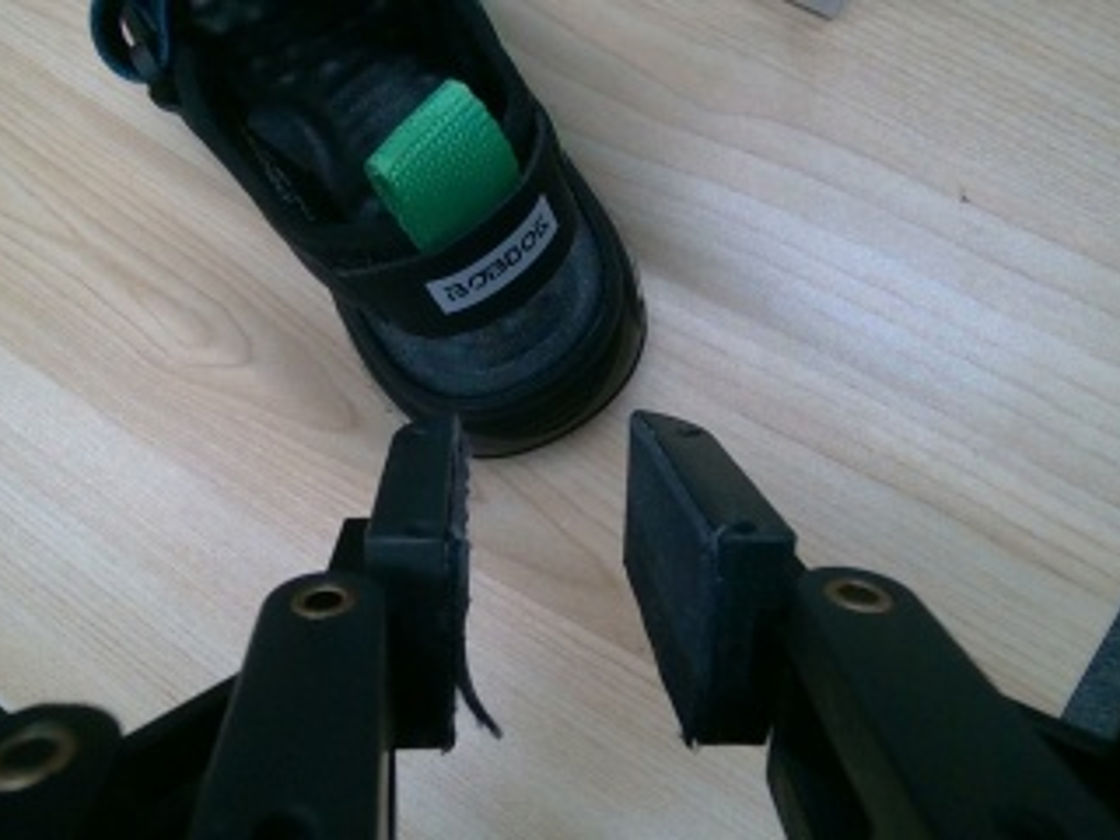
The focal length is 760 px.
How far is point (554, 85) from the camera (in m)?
0.214
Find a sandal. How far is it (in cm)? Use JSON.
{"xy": [355, 99], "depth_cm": 19.6}
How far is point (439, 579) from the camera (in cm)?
7.5
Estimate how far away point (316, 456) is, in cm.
20.8
